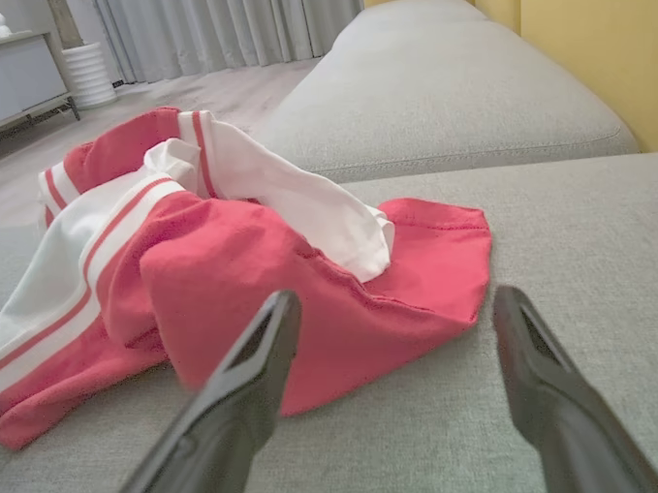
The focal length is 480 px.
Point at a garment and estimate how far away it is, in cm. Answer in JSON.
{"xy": [192, 225], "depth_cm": 18.2}
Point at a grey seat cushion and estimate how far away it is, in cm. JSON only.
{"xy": [429, 97], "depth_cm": 68.5}
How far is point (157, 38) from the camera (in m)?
3.524
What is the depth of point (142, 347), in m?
0.211
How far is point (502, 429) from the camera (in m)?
0.188
